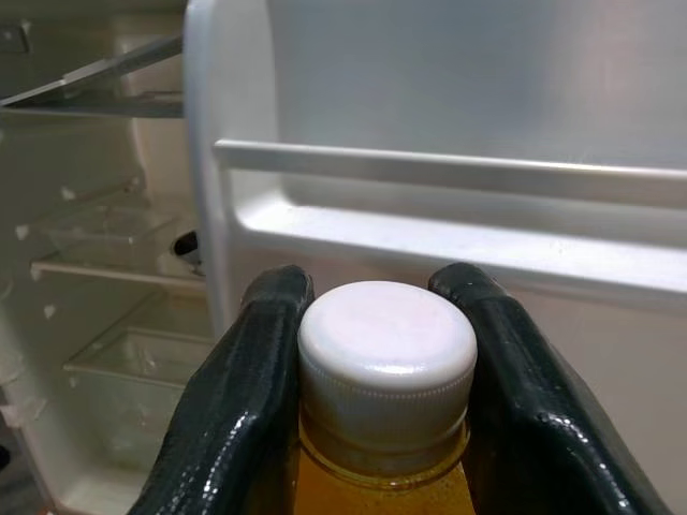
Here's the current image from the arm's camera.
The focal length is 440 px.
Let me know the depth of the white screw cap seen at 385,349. 65 millimeters
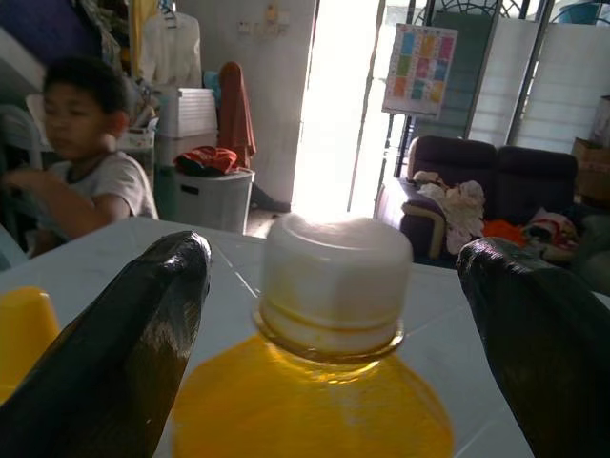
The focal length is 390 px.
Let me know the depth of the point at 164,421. 73 millimeters
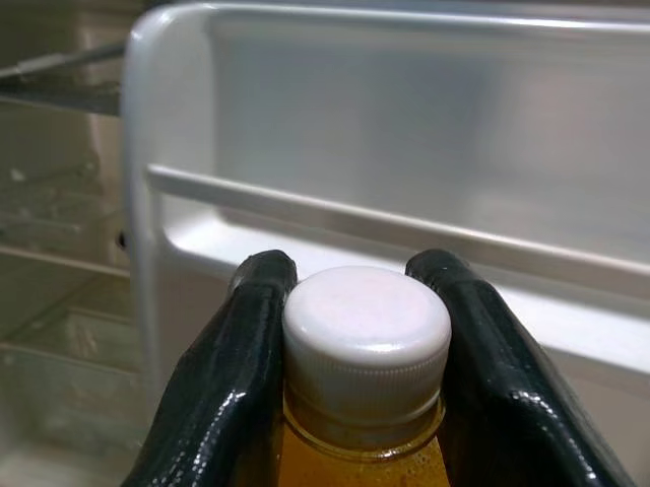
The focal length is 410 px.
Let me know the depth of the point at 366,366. 60 millimeters
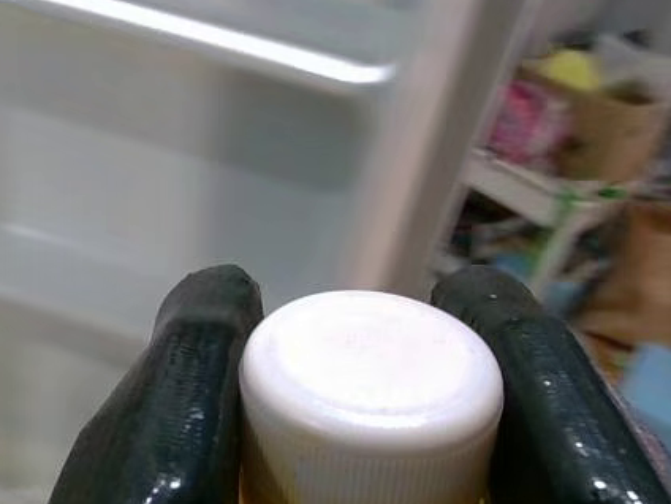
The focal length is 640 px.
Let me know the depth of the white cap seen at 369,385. 66 millimeters
